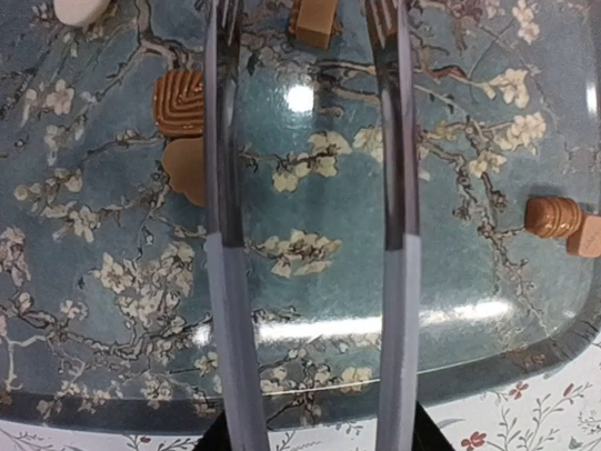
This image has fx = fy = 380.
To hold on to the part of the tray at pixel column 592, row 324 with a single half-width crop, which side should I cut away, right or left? left
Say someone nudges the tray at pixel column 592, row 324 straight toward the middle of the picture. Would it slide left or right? left
